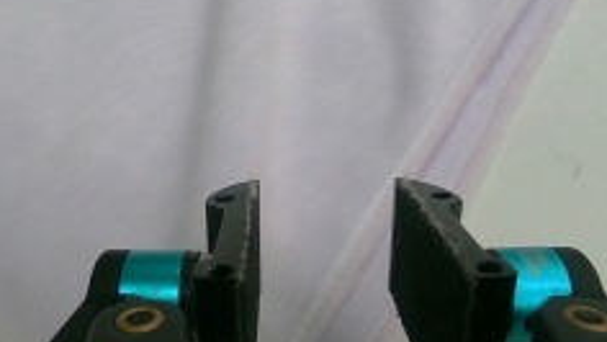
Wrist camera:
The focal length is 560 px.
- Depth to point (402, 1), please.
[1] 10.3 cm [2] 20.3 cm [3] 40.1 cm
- [2] 20.3 cm
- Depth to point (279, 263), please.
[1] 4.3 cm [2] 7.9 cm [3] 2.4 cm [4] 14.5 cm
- [4] 14.5 cm
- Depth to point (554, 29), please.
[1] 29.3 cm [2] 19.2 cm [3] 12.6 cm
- [2] 19.2 cm
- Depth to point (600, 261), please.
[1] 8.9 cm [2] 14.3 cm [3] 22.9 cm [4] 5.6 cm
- [2] 14.3 cm
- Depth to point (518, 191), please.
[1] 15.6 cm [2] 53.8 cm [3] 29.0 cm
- [1] 15.6 cm
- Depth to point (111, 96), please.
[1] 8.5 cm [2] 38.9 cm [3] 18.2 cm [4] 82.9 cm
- [3] 18.2 cm
